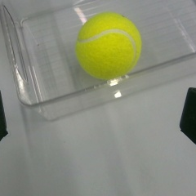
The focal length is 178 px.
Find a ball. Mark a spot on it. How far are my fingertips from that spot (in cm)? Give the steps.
Where the fingertips would meet: pixel (93, 108), depth ≈ 11.2 cm
Ball: pixel (108, 45), depth ≈ 16.5 cm
Forward = object depth − fingertip depth = 16.5 − 11.2 = 5.3 cm
Right of the fingertips ≈ 1.8 cm
Down from the fingertips ≈ -5.5 cm
Total distance = √(forward² + right² + down²) = √(5.3² + 1.8² + (-5.5)²) = 7.8 cm
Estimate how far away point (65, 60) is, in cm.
23.1
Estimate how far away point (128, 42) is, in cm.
16.7
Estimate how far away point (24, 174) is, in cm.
19.5
